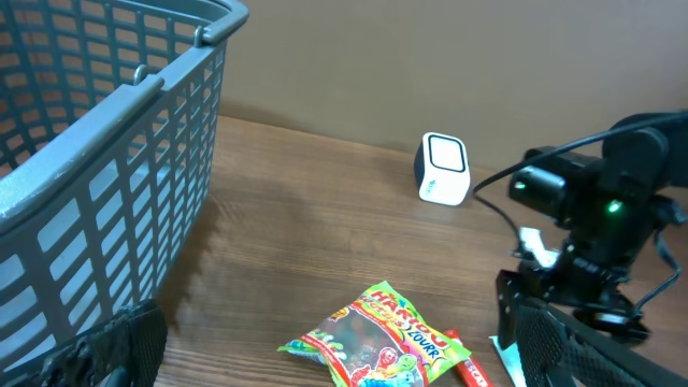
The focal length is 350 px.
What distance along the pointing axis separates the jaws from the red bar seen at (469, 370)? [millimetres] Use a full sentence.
To be level with the red bar seen at (469, 370), the gripper must still advance 198 mm.
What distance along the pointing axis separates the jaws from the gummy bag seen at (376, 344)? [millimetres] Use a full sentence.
To be level with the gummy bag seen at (376, 344), the gripper must still advance 185 mm.
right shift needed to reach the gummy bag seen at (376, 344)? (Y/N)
Y
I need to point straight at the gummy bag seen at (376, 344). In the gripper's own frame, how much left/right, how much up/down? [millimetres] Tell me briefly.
You'd move 33 mm to the right and 227 mm down.
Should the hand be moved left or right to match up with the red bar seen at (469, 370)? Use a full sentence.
The lateral correction needed for the red bar seen at (469, 370) is to the right.
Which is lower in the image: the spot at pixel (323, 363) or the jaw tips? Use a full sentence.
The spot at pixel (323, 363) is lower in the image.
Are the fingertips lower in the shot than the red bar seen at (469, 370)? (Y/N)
N.
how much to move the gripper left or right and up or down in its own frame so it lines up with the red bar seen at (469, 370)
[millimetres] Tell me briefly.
Shift 143 mm to the right and 284 mm down.
